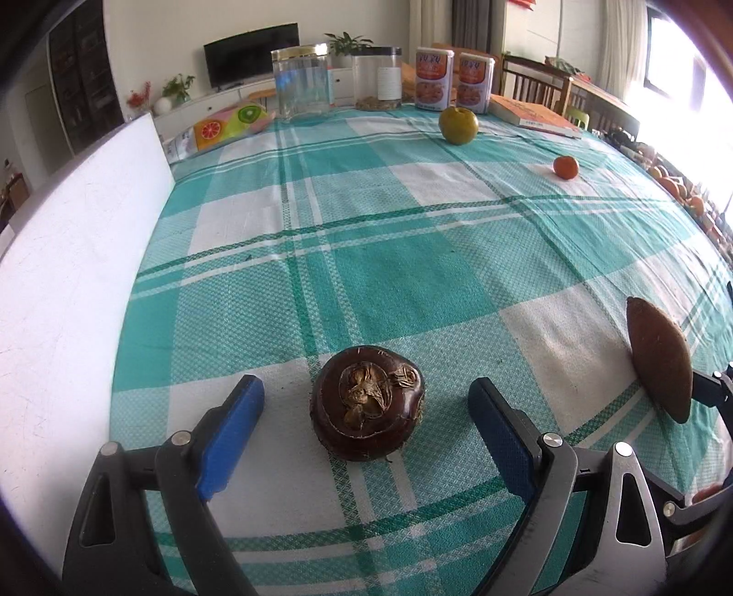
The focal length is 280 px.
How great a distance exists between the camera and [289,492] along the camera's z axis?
8.9cm

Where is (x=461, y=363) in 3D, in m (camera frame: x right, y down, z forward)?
(0.045, 0.027, 0.122)

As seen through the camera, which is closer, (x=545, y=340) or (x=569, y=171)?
(x=545, y=340)

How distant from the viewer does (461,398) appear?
112 millimetres

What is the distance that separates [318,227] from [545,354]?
0.158 m

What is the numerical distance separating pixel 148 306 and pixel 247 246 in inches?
3.18

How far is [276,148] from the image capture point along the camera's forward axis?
28.8 cm

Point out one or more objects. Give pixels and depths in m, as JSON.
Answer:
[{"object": "tangerine", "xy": [566, 167], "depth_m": 0.238}, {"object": "tablecloth", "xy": [412, 256], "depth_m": 0.164}, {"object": "apple", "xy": [458, 124], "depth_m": 0.260}, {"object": "jars", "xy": [302, 80], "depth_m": 0.314}]

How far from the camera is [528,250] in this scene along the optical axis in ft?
0.554

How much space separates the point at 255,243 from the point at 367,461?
14.8cm

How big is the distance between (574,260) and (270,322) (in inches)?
8.07

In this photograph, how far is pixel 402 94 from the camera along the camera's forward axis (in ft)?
1.260

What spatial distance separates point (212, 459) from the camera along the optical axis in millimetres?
65

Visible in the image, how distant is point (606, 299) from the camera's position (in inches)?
5.48

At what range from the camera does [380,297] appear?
145 millimetres

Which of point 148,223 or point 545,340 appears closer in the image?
point 545,340

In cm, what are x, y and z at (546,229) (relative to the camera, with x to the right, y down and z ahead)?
(14.4, -5.8, 18.3)
